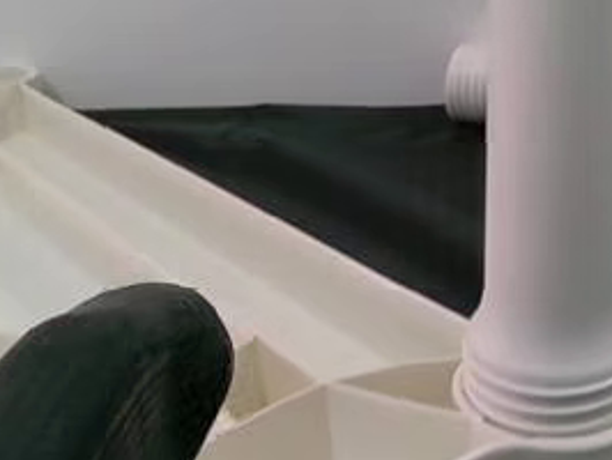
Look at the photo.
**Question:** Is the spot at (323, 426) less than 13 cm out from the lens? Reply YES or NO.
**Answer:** NO

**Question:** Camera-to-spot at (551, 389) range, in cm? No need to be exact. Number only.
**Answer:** 23

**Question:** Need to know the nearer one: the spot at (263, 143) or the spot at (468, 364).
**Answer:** spot at (468, 364)

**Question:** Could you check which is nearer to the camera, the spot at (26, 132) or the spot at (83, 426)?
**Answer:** spot at (83, 426)

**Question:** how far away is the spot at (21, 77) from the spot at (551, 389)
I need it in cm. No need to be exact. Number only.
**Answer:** 44

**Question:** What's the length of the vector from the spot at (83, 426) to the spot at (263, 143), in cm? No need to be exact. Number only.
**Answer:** 48

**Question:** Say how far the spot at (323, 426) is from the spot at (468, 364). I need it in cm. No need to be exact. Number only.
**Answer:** 5

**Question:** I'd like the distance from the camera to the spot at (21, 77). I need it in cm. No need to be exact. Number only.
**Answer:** 59

